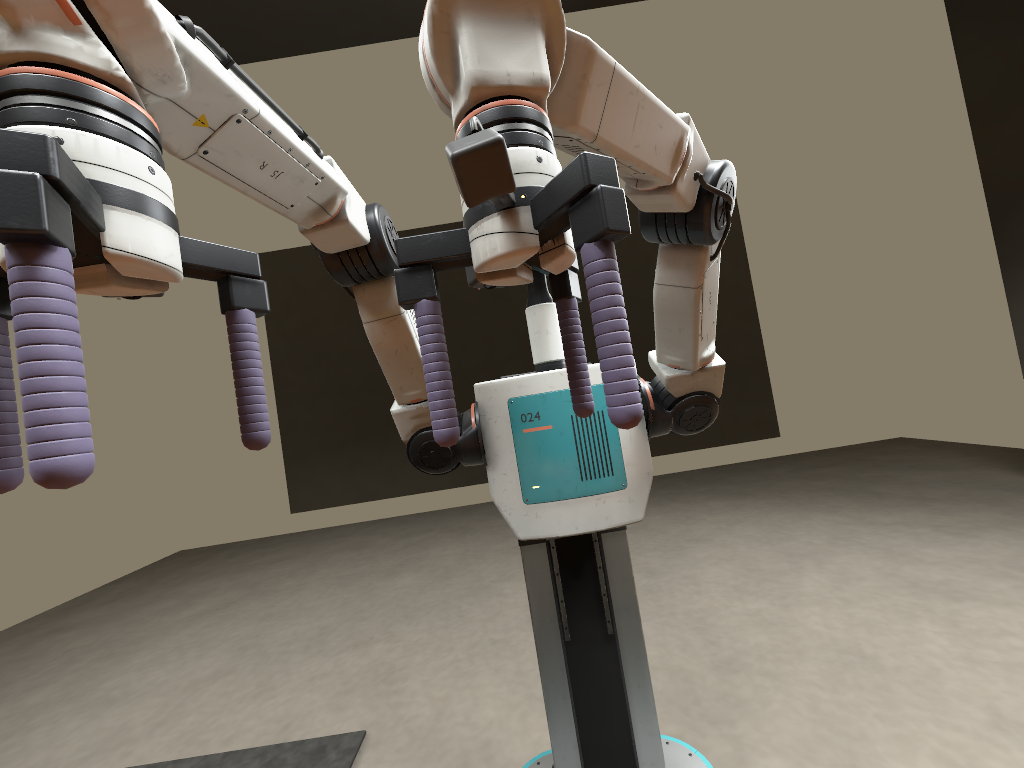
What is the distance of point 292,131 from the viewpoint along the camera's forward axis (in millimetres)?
403

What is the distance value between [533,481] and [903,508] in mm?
3549

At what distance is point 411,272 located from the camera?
25.3 centimetres

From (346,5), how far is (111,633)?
466.2 centimetres

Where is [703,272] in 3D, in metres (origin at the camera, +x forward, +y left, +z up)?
(0.579, -0.276, 0.161)

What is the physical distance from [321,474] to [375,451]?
35.42 inches

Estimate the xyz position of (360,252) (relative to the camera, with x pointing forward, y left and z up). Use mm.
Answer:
(567, 214, 185)

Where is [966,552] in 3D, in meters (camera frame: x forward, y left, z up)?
(2.167, -2.450, -0.908)

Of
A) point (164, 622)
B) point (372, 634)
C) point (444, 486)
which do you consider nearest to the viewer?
point (372, 634)

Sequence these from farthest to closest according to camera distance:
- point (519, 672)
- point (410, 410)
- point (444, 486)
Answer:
point (444, 486)
point (519, 672)
point (410, 410)

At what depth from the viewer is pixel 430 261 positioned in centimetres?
25.1

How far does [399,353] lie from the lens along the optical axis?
2.153 ft

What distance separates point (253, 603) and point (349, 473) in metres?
3.254

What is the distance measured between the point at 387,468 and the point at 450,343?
7.067 feet

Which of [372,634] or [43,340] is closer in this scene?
[43,340]

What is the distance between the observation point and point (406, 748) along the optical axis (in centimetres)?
146.2

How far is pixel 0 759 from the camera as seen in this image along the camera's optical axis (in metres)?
1.741

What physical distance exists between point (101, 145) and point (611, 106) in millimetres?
326

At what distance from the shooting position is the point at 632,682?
895 mm

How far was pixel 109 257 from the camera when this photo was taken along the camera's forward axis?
195mm

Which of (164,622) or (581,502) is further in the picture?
(164,622)

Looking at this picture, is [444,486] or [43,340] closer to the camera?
[43,340]

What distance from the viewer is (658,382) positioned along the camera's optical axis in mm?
783
